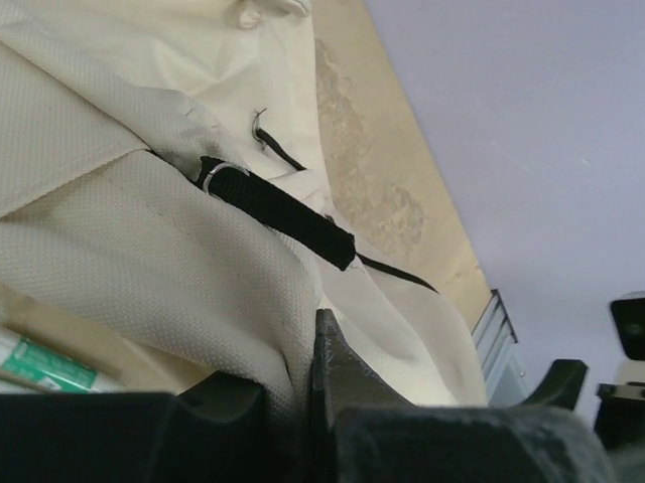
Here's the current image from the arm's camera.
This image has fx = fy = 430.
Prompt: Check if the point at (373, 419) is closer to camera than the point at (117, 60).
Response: yep

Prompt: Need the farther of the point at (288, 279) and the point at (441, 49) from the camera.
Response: the point at (441, 49)

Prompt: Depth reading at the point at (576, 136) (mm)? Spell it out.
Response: four hundred seventy-three millimetres

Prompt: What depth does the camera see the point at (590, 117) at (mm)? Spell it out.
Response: four hundred fifty-five millimetres

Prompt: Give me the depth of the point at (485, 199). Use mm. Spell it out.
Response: five hundred seventy-seven millimetres

